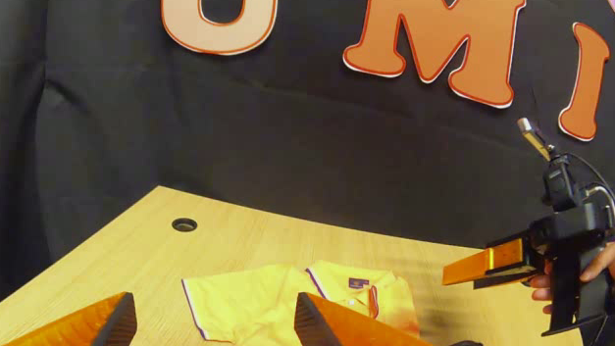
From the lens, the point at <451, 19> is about fifty-three centimetres away.
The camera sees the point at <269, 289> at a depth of fifty-one centimetres.
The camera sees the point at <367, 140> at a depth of sixty-eight centimetres.
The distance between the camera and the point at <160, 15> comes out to fifty-nine centimetres.
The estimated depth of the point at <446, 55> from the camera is fifty-six centimetres.
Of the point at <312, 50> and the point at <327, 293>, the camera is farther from the point at <312, 50>.
